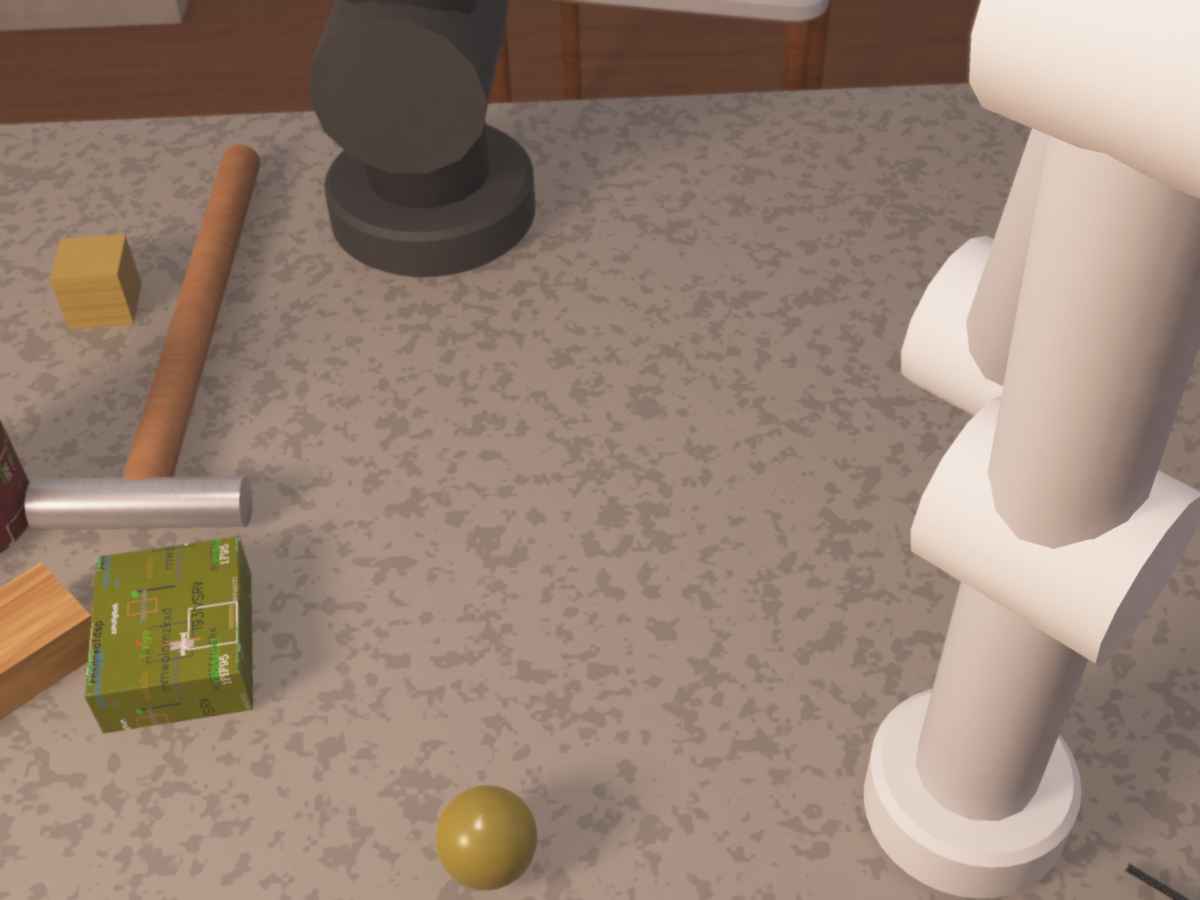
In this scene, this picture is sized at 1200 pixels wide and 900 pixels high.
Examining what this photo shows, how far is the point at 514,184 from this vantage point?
2.933ft

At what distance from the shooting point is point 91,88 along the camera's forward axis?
241.4 centimetres

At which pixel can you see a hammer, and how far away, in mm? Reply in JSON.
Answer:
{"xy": [170, 398], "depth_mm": 781}

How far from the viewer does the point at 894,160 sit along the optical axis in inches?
37.96

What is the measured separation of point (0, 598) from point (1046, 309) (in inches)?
20.28

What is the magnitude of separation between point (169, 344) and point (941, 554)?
496 mm

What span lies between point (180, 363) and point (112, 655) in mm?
205

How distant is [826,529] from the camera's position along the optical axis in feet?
2.425

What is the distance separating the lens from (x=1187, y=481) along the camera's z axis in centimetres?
75.8

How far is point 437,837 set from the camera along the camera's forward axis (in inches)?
23.20

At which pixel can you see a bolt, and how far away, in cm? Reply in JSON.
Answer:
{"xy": [1155, 883], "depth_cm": 59.4}

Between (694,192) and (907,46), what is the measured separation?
167.0 centimetres

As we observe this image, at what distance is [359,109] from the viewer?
811mm

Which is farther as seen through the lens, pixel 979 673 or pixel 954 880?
pixel 954 880

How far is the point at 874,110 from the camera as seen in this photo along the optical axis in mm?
1006

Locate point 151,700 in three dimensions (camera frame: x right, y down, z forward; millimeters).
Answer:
(-204, 114, 649)

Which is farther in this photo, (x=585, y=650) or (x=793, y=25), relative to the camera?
(x=793, y=25)

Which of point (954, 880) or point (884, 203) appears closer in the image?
point (954, 880)

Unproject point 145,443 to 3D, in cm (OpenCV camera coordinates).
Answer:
(-24.1, -0.3, 75.6)
